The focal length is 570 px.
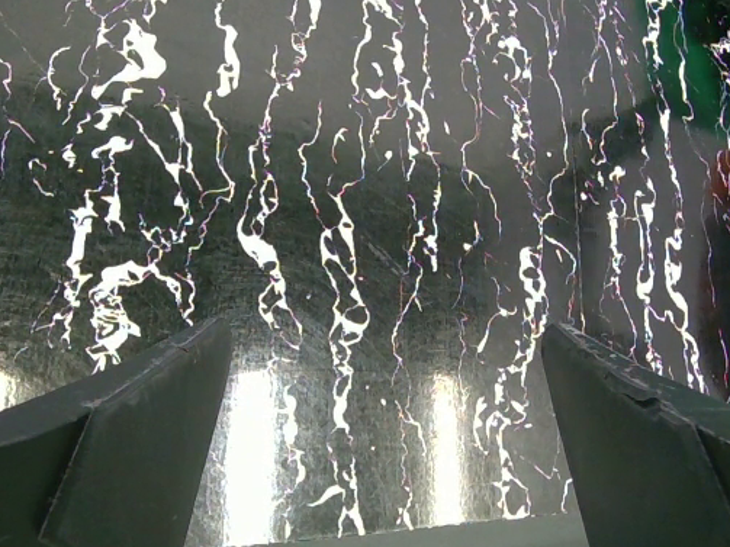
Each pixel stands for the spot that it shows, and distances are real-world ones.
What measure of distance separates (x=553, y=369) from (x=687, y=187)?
50.4cm

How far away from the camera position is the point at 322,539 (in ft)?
1.14

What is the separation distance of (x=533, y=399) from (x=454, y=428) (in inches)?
2.86

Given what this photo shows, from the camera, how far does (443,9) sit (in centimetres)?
45.9

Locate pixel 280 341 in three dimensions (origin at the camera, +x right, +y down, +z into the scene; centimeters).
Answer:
(-5.2, 4.3, 35.8)

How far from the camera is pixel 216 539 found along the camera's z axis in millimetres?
325

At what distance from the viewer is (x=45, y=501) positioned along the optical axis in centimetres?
7.7

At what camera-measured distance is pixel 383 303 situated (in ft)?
1.28

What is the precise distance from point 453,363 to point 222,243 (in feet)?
0.59

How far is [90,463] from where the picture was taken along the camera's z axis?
0.286 ft

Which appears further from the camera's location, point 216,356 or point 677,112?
point 677,112

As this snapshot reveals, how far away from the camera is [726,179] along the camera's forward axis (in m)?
0.57

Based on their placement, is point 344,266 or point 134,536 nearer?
point 134,536

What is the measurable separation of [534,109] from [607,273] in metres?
0.16

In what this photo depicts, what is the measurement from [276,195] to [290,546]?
216 millimetres

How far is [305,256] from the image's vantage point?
0.37m

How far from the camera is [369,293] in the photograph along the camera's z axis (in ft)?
1.27

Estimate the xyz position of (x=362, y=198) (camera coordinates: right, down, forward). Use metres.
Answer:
(-0.002, -0.053, 0.399)

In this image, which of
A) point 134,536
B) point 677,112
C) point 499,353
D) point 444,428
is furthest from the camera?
point 677,112

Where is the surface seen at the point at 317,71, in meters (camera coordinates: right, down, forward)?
(-0.034, -0.144, 0.402)

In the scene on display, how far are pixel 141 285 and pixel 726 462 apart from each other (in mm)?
315

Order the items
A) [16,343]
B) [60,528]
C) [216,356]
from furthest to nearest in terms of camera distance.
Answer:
[16,343]
[216,356]
[60,528]

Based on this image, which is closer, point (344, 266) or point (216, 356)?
point (216, 356)
